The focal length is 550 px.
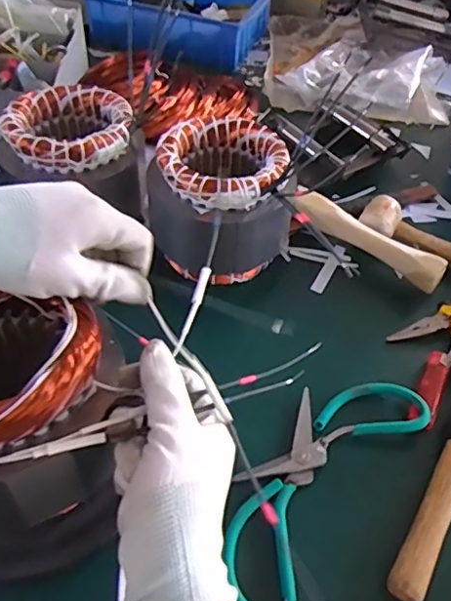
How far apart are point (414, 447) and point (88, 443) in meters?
0.296

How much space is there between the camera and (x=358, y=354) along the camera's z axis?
0.540 m

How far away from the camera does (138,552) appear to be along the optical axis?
1.007 ft

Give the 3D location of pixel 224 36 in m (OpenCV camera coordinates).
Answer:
(-0.002, -0.445, 0.897)

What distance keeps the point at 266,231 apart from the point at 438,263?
0.639 feet

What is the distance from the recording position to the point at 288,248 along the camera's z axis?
638 mm

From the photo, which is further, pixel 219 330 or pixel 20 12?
pixel 20 12

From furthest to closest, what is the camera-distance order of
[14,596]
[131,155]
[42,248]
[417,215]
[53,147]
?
[417,215] → [131,155] → [53,147] → [14,596] → [42,248]

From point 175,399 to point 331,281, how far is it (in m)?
0.327

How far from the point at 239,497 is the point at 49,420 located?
0.556 feet

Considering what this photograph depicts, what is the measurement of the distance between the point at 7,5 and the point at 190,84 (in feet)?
0.877

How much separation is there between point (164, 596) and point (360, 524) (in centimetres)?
21.2

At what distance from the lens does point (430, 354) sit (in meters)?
0.531

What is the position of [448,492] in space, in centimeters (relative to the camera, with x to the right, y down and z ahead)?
(17.3, 14.8, 42.3)

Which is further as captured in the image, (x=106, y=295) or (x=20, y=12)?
(x=20, y=12)

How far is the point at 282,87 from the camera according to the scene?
84.1 centimetres

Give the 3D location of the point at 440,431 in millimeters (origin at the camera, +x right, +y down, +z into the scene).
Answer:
(191, 116, 480)

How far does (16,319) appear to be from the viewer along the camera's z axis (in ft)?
1.349

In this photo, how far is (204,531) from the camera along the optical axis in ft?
1.002

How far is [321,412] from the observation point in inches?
19.08

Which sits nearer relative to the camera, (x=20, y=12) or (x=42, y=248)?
(x=42, y=248)

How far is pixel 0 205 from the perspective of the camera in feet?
1.099

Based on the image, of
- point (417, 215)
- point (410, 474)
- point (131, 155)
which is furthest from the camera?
point (417, 215)
